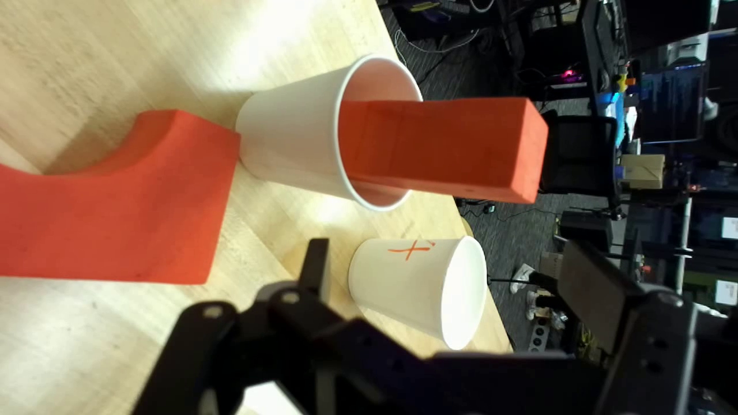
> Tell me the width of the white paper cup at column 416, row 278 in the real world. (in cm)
The white paper cup at column 416, row 278 has a width of 6.7 centimetres.
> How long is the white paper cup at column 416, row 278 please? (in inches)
At its longest, the white paper cup at column 416, row 278 measures roughly 4.3 inches.
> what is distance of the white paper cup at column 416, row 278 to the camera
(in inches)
The estimated depth of the white paper cup at column 416, row 278 from the camera is 11.8 inches.
